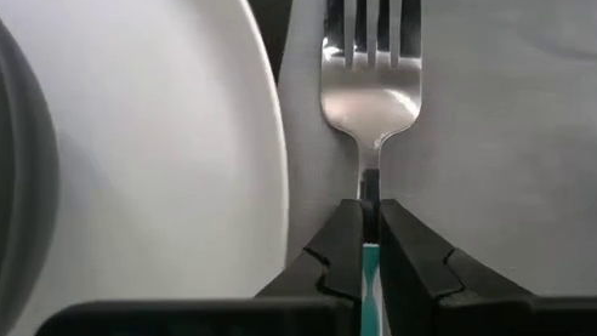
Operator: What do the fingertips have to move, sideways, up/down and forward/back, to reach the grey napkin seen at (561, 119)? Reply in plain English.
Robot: 2.1 inches to the right, 1.0 inches up and 0.6 inches forward in the hand's frame.
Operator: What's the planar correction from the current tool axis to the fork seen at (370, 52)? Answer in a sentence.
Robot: In gripper coordinates, pointing the fingers straight at the fork seen at (370, 52) calls for a shift of 0.1 inches to the left and 1.7 inches up.
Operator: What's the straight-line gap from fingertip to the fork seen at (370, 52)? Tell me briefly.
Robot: Approximately 1.9 inches.
